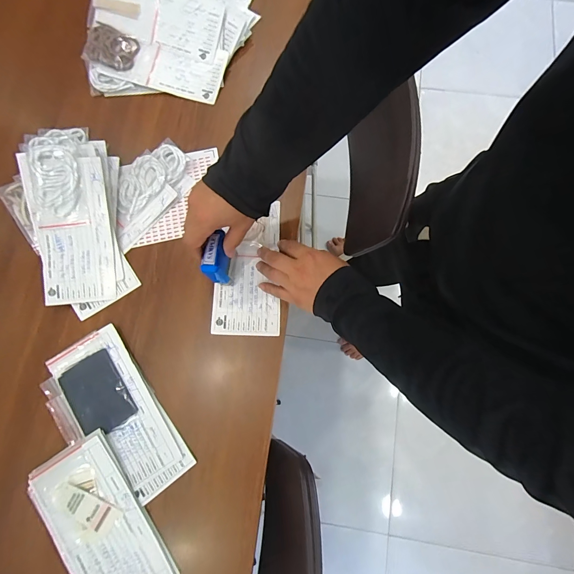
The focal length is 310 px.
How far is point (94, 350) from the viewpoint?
43.2 cm

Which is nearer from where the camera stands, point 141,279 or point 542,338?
point 542,338

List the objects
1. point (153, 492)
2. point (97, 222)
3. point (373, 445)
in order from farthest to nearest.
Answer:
point (373, 445), point (97, 222), point (153, 492)

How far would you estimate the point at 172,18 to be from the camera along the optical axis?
0.518m

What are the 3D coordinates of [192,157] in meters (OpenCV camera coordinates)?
(-0.156, -0.213, 0.507)

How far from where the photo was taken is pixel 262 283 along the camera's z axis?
44.9 centimetres

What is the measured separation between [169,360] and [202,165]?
0.310m

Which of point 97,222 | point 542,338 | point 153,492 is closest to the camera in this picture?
point 542,338

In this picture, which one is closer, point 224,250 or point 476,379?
point 476,379

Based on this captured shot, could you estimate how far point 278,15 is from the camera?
1.892 feet

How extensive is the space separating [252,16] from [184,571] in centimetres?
87.1

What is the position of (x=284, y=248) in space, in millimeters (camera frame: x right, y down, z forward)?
(-4, -55, 434)

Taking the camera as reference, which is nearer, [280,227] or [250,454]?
[250,454]

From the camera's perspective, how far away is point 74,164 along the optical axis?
1.441 ft

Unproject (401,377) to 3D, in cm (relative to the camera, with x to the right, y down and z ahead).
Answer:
(11.2, 8.8, 30.1)

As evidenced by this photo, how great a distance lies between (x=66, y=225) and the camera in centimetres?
44.6

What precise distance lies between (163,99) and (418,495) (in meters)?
1.340

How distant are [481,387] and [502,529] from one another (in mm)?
1165

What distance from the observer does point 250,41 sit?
557mm

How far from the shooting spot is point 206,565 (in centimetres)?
38.0

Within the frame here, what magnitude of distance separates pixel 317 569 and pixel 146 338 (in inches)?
13.62

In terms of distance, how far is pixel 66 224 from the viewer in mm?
446

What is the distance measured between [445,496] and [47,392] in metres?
1.209
